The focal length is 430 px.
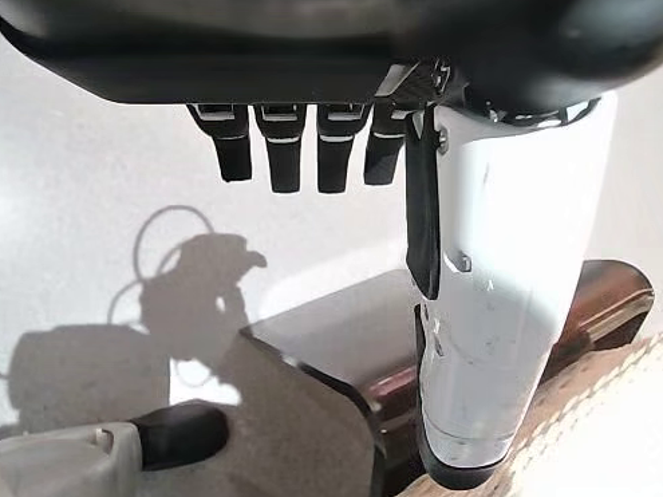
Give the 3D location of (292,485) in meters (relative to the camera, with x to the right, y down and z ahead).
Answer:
(-0.050, 0.299, 0.572)

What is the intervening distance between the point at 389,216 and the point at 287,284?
203 millimetres

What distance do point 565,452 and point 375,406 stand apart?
11.4 centimetres

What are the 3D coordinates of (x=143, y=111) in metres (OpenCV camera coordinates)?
(-0.270, -0.197, 0.604)

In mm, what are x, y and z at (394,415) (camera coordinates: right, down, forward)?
(34, 92, 251)

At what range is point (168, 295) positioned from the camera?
1.845ft

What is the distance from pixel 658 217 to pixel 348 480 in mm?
824

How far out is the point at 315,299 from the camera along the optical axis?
629 mm

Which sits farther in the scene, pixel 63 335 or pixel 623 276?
pixel 63 335

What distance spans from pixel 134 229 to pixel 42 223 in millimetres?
108

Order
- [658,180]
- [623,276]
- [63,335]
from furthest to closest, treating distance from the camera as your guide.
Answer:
[658,180]
[63,335]
[623,276]

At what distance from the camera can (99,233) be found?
21.63 inches

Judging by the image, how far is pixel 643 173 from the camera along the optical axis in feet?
3.115

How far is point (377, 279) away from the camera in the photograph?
667mm

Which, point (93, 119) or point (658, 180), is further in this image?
point (658, 180)

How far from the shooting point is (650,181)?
0.951 m

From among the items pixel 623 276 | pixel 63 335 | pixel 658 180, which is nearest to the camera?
pixel 623 276

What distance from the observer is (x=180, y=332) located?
0.558m

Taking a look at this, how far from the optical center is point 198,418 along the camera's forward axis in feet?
1.744

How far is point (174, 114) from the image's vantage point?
0.619m

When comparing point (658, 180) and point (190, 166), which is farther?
point (658, 180)

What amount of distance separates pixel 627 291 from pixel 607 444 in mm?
136

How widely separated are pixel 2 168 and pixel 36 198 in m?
0.058
